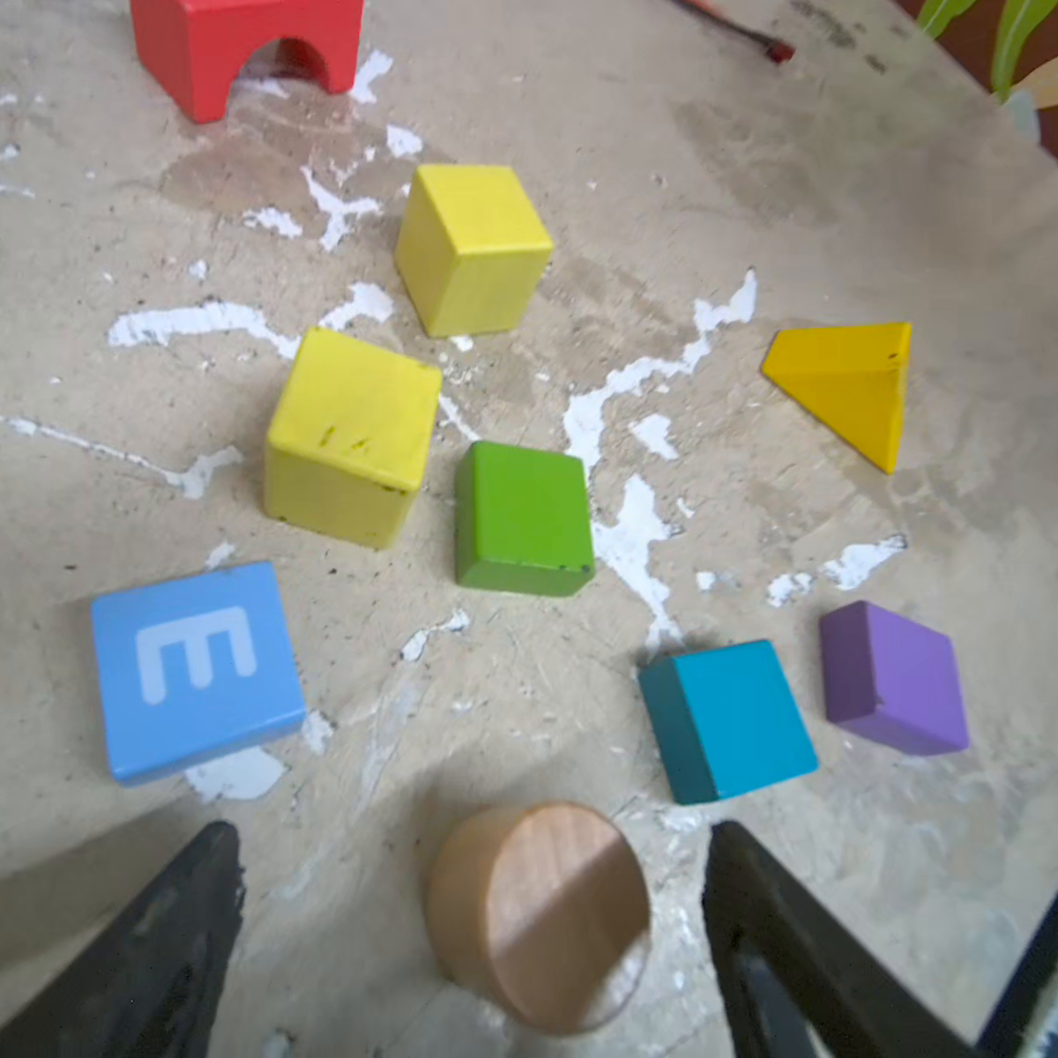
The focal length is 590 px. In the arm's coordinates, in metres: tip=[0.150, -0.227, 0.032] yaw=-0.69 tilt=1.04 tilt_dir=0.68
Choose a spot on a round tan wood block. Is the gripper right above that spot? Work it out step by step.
Round tan wood block: at (540, 890)
Spot straight below the gripper: (469, 865)
Gap right in the picture ≈ 0.009 m
Gap up in the picture ≈ -0.003 m
Picture right, in the arm's axes = (cos(yaw), sin(yaw)) = (cos(-0.69), sin(-0.69)) = (0.771, -0.637)
Picture up, in the arm's axes = (-sin(yaw), cos(yaw)) = (0.637, 0.771)
Move = gap right × picture right + gap up × picture up = 0.009 × (0.771, -0.637) + (-0.003) × (0.637, 0.771) = (0.005, -0.008) m
New position = tip + move = (0.150, -0.227) + (0.005, -0.008) = (0.155, -0.235) m
Distance to move = √(0.005² + (-0.008)²) = 0.009 m
Lined up (within 0.02 m)? 0.009 < 0.02, so yes
